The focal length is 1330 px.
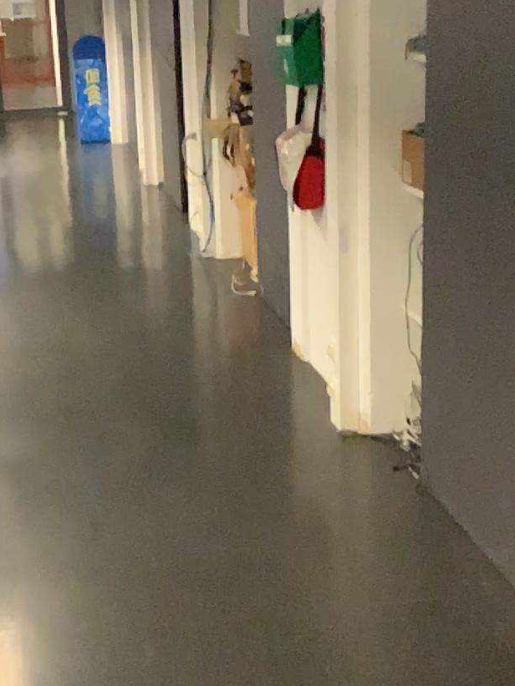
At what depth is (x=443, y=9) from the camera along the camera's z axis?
141 inches

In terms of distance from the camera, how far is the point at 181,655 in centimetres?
309

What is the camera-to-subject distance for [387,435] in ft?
14.5

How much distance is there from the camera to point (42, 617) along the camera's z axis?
3.29 meters

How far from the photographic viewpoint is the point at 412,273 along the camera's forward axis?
4180 millimetres

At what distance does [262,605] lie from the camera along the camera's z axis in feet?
10.9

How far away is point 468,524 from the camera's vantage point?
3703 mm

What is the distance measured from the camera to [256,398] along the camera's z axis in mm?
4875

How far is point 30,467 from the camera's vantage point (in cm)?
429
